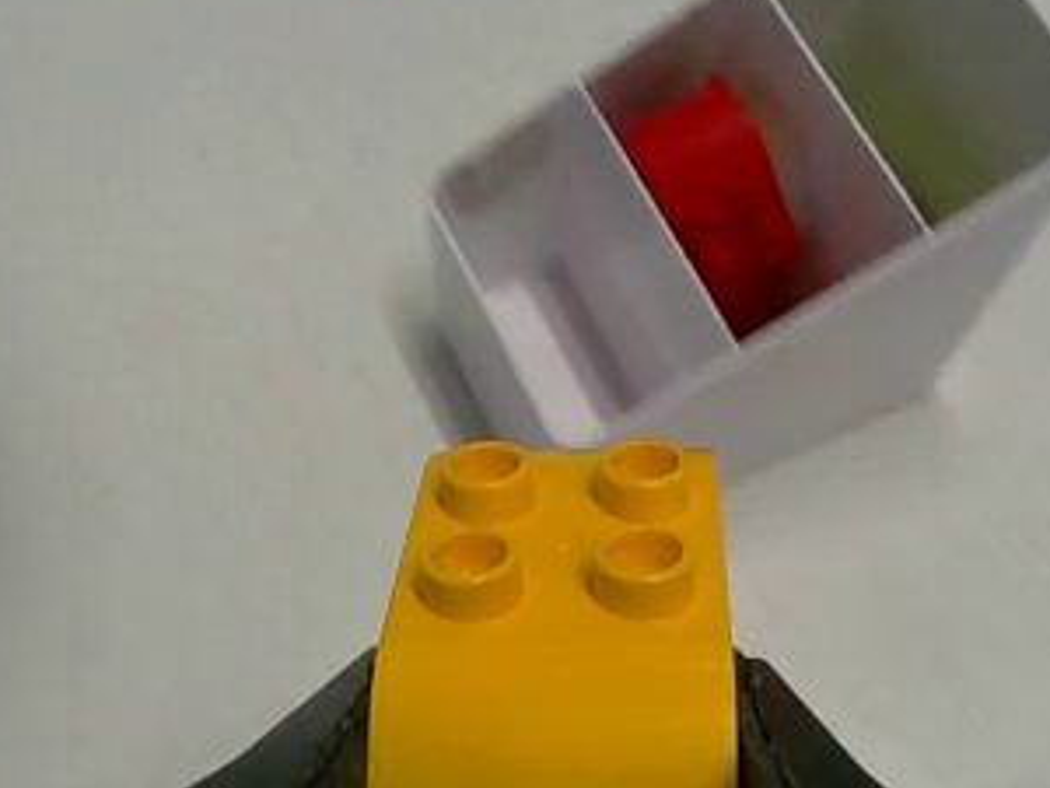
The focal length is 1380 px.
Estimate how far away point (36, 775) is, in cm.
37.8
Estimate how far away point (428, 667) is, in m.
0.12
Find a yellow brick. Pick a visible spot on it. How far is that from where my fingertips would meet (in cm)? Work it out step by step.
Where the fingertips would meet: pixel (569, 685), depth ≈ 14.9 cm
Yellow brick: pixel (551, 702), depth ≈ 11.9 cm
Ahead = object depth − fingertip depth = 11.9 − 14.9 = -3.0 cm
Right of the fingertips ≈ 0.0 cm
Down from the fingertips ≈ -0.2 cm
Straight-line distance = √(ahead² + right² + down²) = √((-3.0)² + 0.0² + (-0.2)²) = 3.0 cm
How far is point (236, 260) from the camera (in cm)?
44.7
